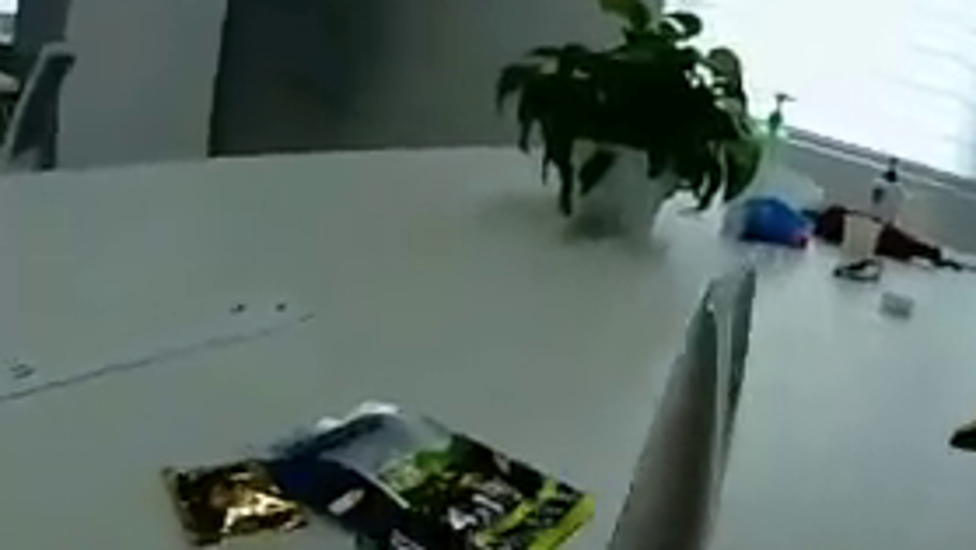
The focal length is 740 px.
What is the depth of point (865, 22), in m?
2.259
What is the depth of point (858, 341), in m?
0.807
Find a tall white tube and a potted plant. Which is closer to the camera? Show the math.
Tall white tube: pixel (655, 509), depth ≈ 18.2 cm
Potted plant: pixel (634, 106), depth ≈ 97.2 cm
Depths: 18.2 < 97.2
Closer to the camera: tall white tube
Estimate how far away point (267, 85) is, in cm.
353.0
